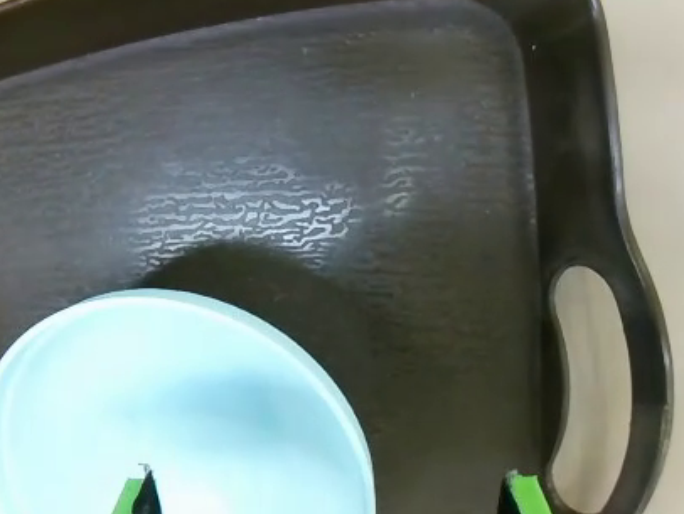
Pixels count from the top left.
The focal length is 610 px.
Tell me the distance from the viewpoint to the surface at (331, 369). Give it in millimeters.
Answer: about 197 mm
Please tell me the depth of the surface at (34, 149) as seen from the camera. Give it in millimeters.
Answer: about 187 mm
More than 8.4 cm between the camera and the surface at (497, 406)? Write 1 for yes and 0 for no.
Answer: 1
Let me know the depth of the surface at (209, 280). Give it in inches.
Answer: about 7.6 in
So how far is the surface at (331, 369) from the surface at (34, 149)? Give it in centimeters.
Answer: about 12.5 cm
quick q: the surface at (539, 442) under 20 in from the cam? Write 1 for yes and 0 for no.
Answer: 1
